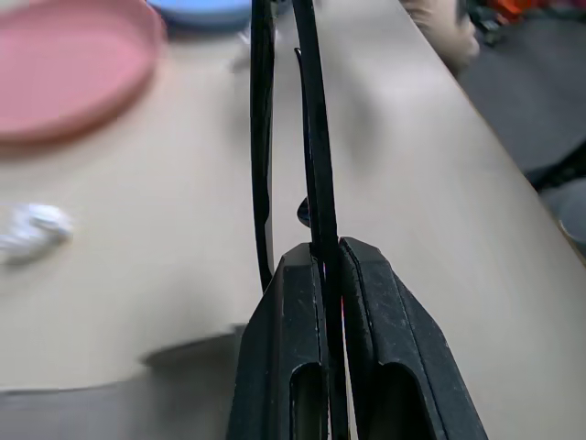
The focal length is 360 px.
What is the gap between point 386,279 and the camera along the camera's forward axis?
74 mm

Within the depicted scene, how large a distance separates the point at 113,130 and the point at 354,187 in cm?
18.5

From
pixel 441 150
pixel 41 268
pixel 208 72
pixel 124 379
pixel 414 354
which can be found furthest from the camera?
pixel 208 72

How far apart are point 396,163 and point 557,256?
104mm

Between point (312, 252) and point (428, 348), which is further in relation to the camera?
point (312, 252)

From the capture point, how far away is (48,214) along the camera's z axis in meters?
0.211

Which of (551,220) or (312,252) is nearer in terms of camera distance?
(312,252)

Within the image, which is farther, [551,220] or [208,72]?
[208,72]

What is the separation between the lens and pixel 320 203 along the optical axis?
8.4 cm

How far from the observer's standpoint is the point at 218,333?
182mm

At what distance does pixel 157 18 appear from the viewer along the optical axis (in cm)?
31.6

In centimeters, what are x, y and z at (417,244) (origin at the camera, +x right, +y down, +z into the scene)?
(7.0, 1.2, 20.4)

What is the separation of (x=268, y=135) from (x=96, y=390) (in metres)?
0.149

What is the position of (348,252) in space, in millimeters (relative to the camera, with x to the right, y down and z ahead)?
(13, 7, 85)

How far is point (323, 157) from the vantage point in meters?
0.084

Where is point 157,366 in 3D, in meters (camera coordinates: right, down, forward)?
(-0.065, 0.070, 0.175)

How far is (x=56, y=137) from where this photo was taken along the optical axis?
269 millimetres

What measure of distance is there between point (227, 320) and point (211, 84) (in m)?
0.196

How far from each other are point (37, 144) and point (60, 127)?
0.023 metres

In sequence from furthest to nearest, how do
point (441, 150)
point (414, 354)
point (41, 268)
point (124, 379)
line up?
point (441, 150)
point (41, 268)
point (124, 379)
point (414, 354)

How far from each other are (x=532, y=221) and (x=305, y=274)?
19.4 cm

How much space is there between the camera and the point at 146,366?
17.5 centimetres

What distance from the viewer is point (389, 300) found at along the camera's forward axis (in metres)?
0.069
